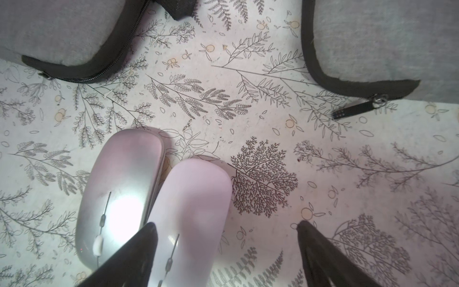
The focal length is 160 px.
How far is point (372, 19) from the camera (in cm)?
11.3
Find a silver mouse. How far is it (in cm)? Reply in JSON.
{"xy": [120, 193], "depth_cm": 13.0}
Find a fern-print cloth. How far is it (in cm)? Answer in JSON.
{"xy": [212, 81], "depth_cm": 16.3}
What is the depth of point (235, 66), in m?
0.164
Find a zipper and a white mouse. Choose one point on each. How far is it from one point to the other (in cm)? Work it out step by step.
Zipper: at (378, 100), depth: about 12.5 cm
White mouse: at (188, 213), depth: about 12.1 cm
Difference in the image plane: about 16.7 cm
Depth difference = 12.5 - 12.1 = 0.4 cm
Straight-line distance = sqrt(difference in the image plane^2 + depth difference^2) = sqrt(16.7^2 + 0.4^2) = 16.7 cm
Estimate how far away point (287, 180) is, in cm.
14.0
